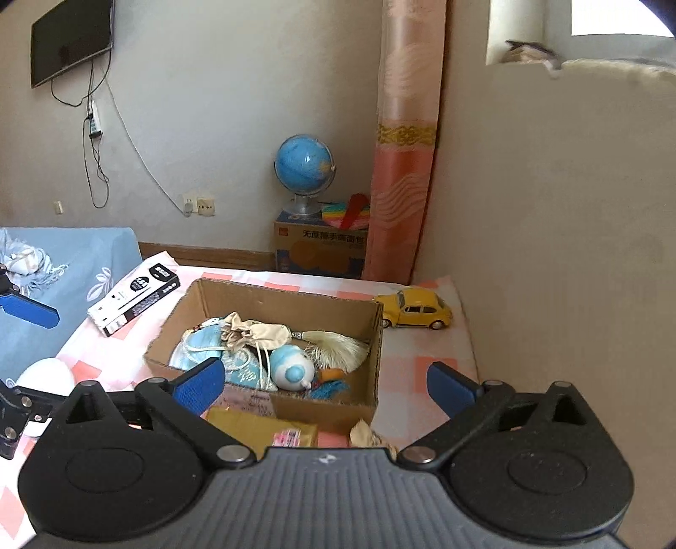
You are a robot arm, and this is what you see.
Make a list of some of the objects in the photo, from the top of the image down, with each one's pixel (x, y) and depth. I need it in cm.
- pink curtain: [413, 31]; 51.0 cm
- blue globe: [304, 164]; 96.4 cm
- white and black box: [143, 287]; 43.3 cm
- open cardboard box: [204, 299]; 38.4 cm
- yellow toy car: [418, 306]; 39.8 cm
- beige drawstring pouch: [236, 333]; 31.4 cm
- light blue cloth pouch: [203, 344]; 32.2 cm
- white bristle brush: [327, 350]; 35.4 cm
- light blue cloth pouch: [243, 368]; 30.8 cm
- blue and white ball: [291, 369]; 29.9 cm
- yellow box: [257, 433]; 22.7 cm

